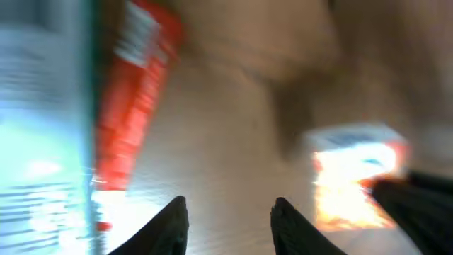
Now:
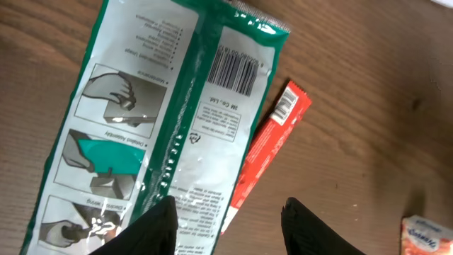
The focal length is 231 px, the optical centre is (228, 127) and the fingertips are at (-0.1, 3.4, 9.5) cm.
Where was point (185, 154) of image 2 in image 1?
out of view
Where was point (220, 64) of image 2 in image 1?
out of view
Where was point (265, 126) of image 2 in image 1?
[115, 73]
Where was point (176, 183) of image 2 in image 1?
out of view
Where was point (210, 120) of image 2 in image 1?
out of view
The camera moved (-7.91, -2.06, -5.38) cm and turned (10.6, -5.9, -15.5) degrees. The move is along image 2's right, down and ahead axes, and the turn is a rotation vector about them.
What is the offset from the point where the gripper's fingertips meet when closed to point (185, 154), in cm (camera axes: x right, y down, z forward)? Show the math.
In image 1: out of view, so can't triangulate
Estimated depth ≈ 17.6 cm
Right of the camera = (x − centre x) × depth / focal length = (185 − 228) × 17.6 / 231 = -3.3 cm
Down from the camera = (y − centre y) × depth / focal length = (154 − 127) × 17.6 / 231 = 2.1 cm
From the fingertips = (right, down, depth) − fingertips = (-3.3, 2.1, 17.6) − (-0.1, 3.4, 9.5) = (-3.2, -1.3, 8.1) cm
Would closing now pinch that exact spot? no
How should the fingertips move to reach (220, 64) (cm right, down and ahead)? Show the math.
In image 1: out of view, so can't triangulate
Estimated depth ≈ 17.8 cm
Right of the camera = (x − centre x) × depth / focal length = (220 − 228) × 17.8 / 231 = -0.6 cm
Down from the camera = (y − centre y) × depth / focal length = (64 − 127) × 17.8 / 231 = -4.9 cm
From the fingertips = (right, down, depth) − fingertips = (-0.6, -4.9, 17.8) − (-0.1, 3.4, 9.5) = (-0.5, -8.3, 8.3) cm
Would closing now pinch that exact spot? no
